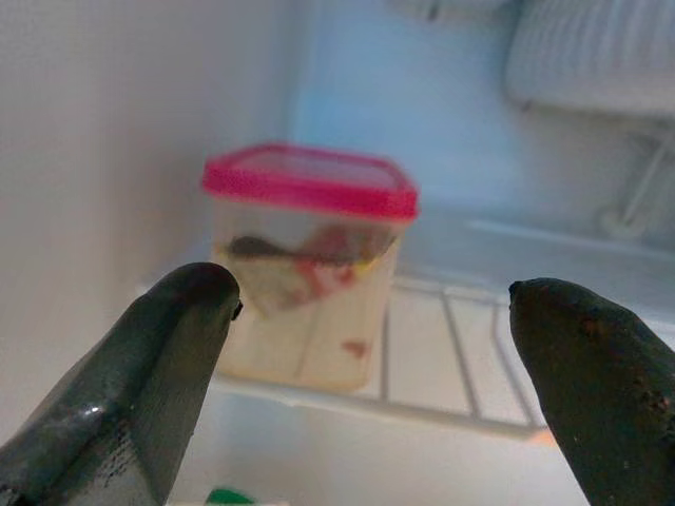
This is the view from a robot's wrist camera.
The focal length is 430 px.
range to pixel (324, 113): 32.4 centimetres
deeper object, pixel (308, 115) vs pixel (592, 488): pixel (308, 115)
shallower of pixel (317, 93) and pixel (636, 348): pixel (636, 348)
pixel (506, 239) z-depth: 32.5 centimetres
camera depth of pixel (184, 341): 7.3 centimetres
